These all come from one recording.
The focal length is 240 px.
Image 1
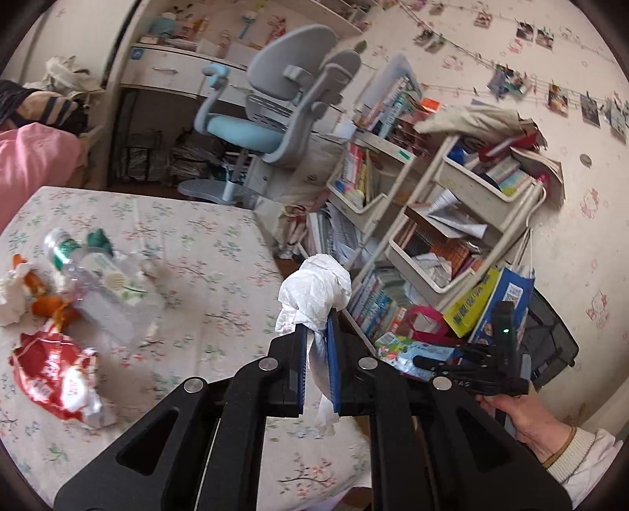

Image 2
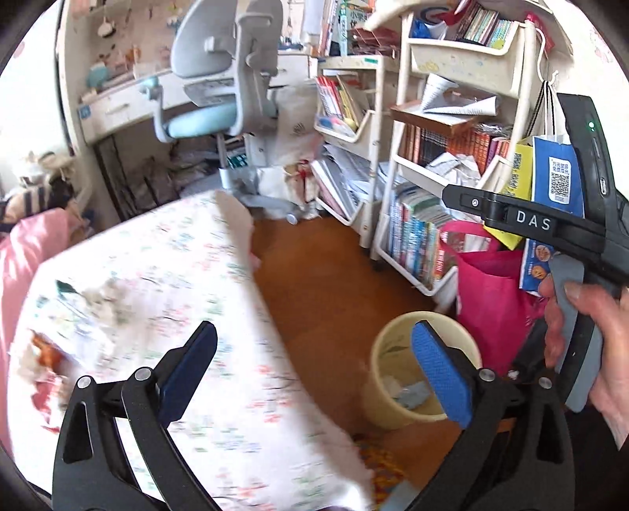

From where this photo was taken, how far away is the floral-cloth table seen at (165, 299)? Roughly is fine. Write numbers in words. Twenty-five centimetres
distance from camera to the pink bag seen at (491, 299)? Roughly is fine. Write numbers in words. Thirty-nine centimetres
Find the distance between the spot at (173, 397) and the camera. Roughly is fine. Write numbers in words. Six centimetres
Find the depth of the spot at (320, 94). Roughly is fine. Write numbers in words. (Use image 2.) Seventy-three centimetres
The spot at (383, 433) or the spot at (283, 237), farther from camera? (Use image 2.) The spot at (283, 237)
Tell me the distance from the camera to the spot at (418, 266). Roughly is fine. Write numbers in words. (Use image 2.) Seventy-four centimetres
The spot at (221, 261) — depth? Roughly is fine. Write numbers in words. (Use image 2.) Thirty centimetres
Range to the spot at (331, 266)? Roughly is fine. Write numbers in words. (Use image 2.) Eighty-nine centimetres
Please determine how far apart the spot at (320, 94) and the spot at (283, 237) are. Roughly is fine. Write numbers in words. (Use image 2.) Sixty centimetres
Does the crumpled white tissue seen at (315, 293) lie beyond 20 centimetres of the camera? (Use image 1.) No
